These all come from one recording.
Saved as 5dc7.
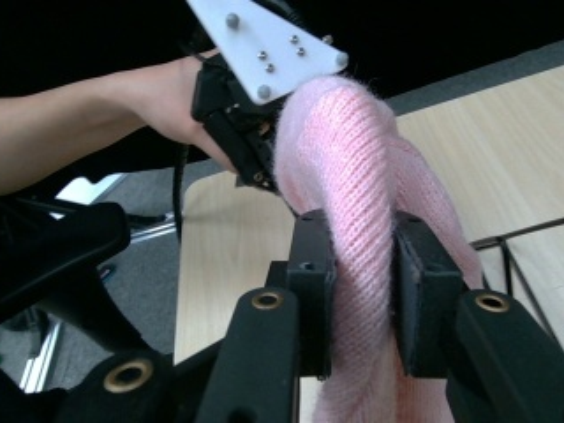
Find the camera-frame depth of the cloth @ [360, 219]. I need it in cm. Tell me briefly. About 8.6 centimeters from the camera.
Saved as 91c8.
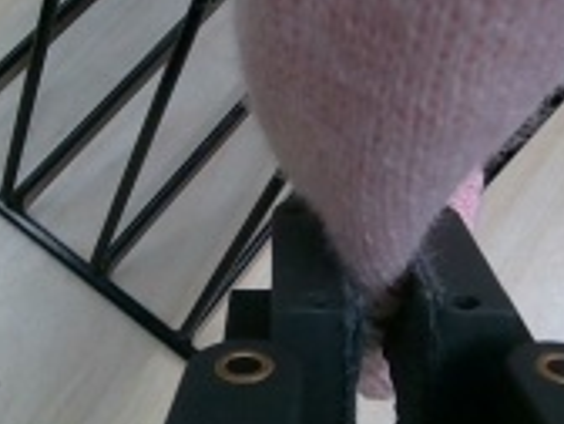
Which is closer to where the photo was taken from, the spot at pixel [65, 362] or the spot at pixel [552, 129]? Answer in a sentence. Pretty sure it's the spot at pixel [65, 362].
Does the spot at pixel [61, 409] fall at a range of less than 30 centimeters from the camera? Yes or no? Yes.
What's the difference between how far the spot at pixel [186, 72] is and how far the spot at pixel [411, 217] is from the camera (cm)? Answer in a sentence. Depth difference is 15.8 centimeters.
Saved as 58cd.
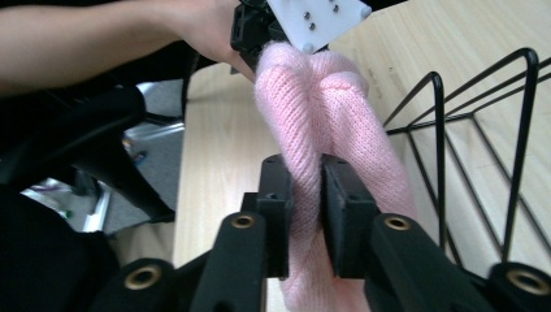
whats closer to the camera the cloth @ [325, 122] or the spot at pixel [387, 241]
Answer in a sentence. It's the spot at pixel [387, 241].
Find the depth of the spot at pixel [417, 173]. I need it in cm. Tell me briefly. Somewhere near 27.2 centimeters.
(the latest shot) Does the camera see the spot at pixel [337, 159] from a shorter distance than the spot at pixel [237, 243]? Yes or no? No.
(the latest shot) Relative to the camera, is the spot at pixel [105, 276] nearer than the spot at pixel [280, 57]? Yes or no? No.
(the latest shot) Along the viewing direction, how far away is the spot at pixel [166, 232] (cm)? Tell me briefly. About 43.2 centimeters.
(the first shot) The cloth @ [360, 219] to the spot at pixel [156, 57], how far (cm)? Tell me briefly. Around 102.9 centimeters.
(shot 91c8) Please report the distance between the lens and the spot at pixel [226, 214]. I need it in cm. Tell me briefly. Depth: 22.4 centimeters.
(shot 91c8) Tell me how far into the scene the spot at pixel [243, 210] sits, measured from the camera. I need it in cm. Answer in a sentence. I'd say 22.5 centimeters.
